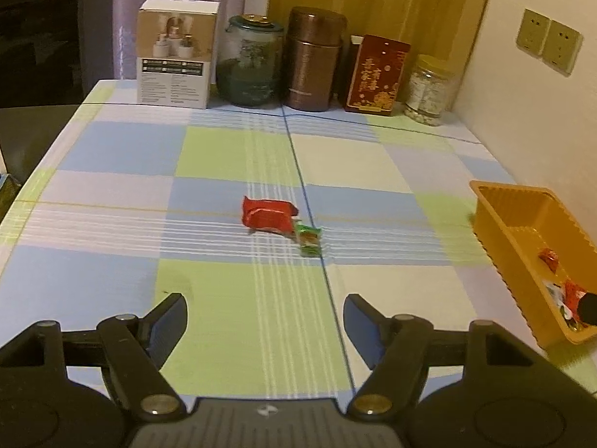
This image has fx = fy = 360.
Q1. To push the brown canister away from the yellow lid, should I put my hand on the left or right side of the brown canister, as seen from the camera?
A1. right

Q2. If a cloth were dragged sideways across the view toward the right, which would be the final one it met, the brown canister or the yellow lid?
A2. the yellow lid

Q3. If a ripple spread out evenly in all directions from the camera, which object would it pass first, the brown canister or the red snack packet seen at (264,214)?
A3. the red snack packet

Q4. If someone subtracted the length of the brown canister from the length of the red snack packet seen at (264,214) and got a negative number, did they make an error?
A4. no

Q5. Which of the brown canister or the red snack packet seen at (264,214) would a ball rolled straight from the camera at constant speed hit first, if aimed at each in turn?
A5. the red snack packet

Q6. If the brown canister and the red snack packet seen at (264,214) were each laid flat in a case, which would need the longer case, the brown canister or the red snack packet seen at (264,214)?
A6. the brown canister

